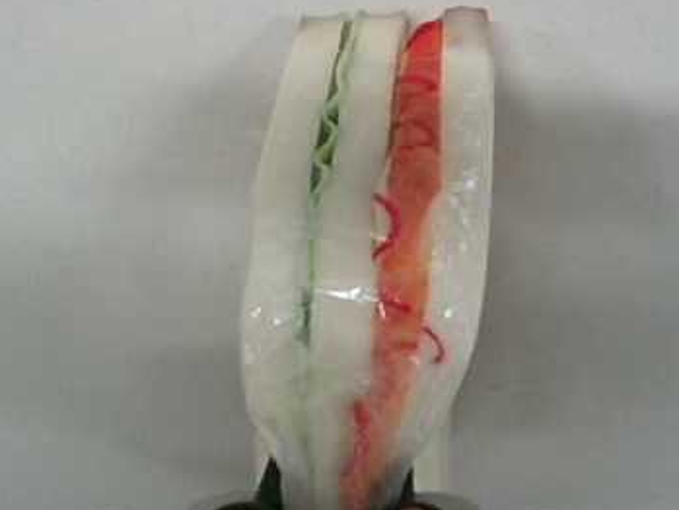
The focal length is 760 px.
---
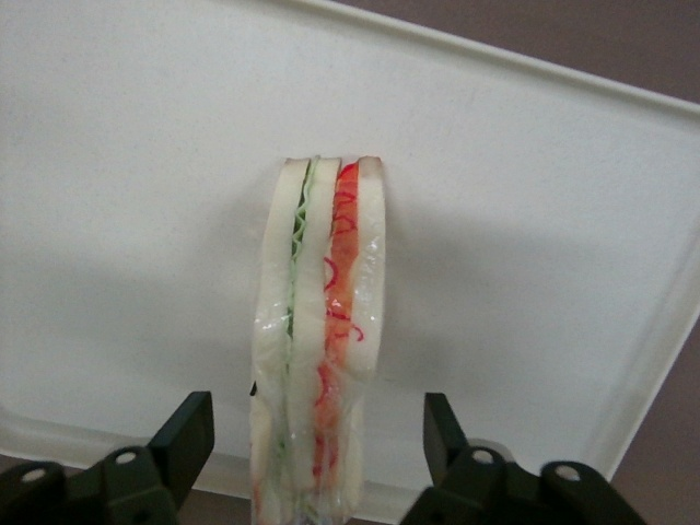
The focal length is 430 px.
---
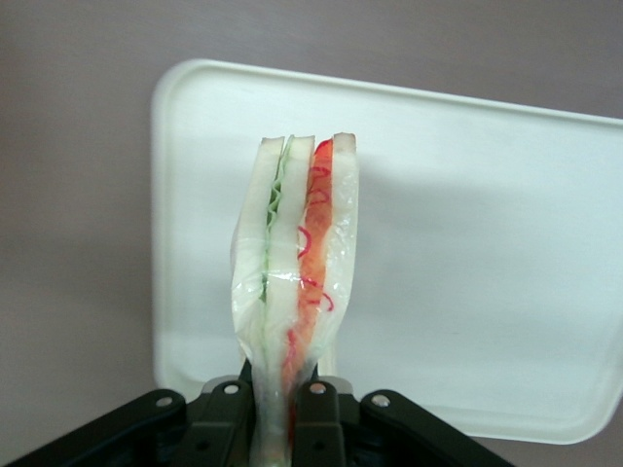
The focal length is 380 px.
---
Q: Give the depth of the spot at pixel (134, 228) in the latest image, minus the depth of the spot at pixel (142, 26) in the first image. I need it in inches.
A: 2.9
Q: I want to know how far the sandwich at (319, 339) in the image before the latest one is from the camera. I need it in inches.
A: 6.2
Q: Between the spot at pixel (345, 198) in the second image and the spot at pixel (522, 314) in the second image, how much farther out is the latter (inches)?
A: 1.9
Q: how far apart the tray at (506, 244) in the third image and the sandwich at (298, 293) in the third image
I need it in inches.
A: 7.9
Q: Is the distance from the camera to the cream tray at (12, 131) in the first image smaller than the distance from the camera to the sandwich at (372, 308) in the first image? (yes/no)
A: no
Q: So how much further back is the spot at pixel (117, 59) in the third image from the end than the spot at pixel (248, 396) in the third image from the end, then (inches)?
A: 2.2
